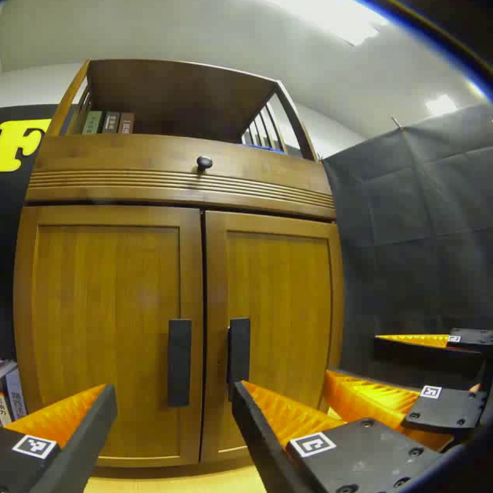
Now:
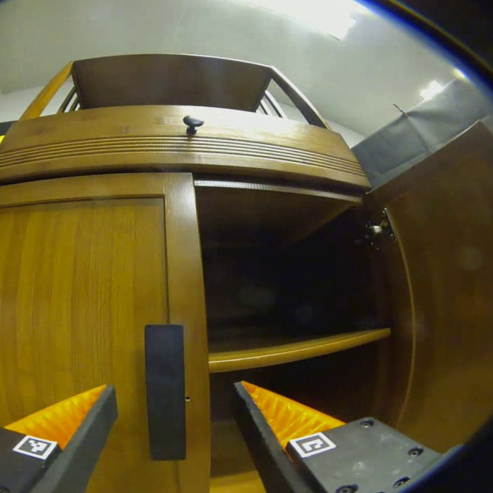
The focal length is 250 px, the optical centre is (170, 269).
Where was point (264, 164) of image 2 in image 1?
[255, 202]
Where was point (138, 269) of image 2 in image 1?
[158, 282]
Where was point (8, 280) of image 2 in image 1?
[66, 285]
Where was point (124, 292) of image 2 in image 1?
[148, 296]
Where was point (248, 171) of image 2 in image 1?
[243, 207]
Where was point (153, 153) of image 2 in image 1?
[172, 190]
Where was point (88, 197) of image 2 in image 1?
[122, 226]
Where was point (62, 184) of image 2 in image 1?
[102, 212]
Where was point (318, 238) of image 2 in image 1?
hidden
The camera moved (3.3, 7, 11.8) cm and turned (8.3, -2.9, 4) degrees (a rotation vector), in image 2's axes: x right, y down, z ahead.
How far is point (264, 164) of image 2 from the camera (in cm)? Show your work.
Match in image 1: (255, 202)
Lens distortion: too large to triangulate
Depth by eye ≈ 27.3 cm
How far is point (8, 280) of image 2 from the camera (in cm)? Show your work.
Match in image 1: (66, 285)
Lens distortion: too large to triangulate
Depth by eye ≈ 20.8 cm
